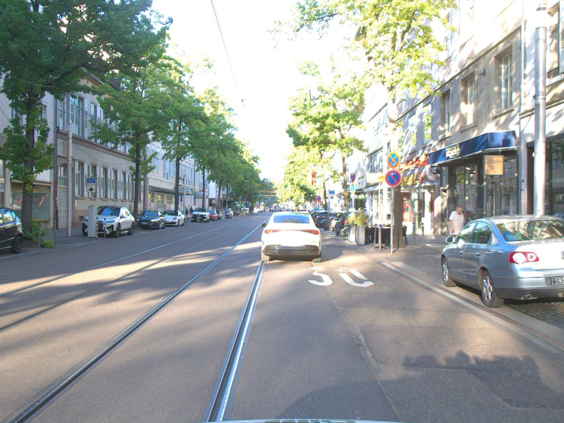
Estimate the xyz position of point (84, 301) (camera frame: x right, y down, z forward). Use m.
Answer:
(-3.39, 1.48, 9.78)

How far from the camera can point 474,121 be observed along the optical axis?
2503cm

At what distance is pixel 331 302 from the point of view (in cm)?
938

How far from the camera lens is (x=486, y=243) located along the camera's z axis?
33.0 feet

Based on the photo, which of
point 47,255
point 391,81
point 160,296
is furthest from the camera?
point 391,81

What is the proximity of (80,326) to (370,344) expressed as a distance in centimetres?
389

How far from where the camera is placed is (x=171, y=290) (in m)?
11.0

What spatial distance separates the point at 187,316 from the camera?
834 cm

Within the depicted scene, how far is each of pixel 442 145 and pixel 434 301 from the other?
71.8 ft

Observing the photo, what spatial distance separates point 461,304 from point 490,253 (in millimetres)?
945

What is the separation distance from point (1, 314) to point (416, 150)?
30362 mm

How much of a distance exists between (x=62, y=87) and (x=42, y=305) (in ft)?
56.2

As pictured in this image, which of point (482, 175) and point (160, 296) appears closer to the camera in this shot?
point (160, 296)

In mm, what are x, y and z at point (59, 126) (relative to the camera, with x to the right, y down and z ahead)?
(-14572, -5284, 37194)

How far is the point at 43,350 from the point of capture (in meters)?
6.38

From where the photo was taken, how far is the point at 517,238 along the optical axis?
9267mm

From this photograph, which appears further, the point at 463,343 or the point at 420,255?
the point at 420,255

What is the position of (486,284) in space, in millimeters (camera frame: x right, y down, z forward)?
(3621, 1223, 10078)

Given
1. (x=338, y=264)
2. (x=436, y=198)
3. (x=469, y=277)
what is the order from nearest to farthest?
(x=469, y=277) → (x=338, y=264) → (x=436, y=198)

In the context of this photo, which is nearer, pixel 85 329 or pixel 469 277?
pixel 85 329

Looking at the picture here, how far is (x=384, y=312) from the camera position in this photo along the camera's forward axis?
8748mm

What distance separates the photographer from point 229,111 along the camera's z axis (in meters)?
60.2

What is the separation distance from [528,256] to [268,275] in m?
6.03
